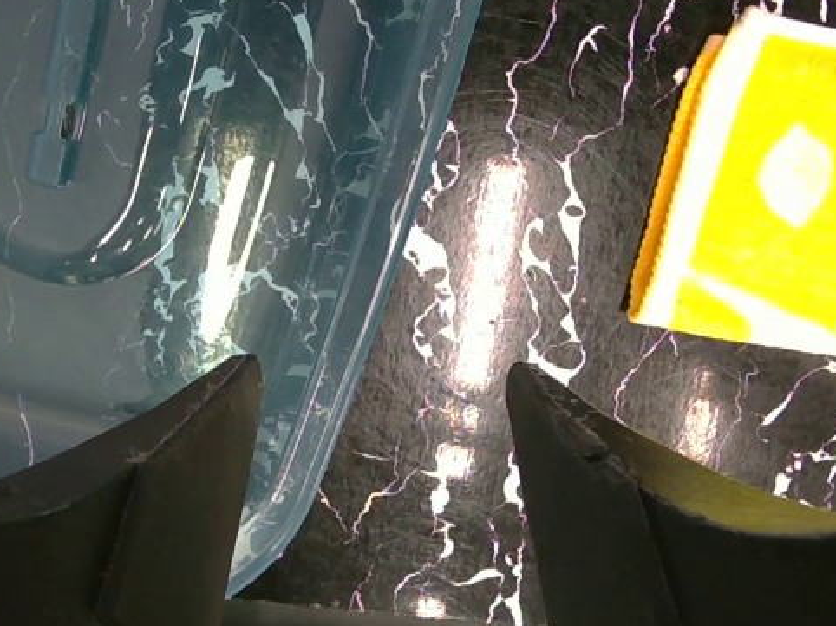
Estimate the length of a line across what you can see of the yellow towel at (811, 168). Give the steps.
Real span ~ 12.5 cm
Endpoints: (785, 345), (833, 29)
Span in pixels = sqrt((833 - 785)**2 + (345 - 29)**2) = 320 px
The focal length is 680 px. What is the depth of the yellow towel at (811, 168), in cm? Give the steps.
Distance = focal length * real span / span in pixels = 680 * 12.5 / 320 = 26.6 cm
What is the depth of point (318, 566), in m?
0.31
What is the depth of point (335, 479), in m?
0.30
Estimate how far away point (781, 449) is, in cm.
30.4
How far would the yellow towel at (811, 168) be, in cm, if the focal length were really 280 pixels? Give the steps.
Distance = focal length * real span / span in pixels = 280 * 12.5 / 320 = 10.9 cm
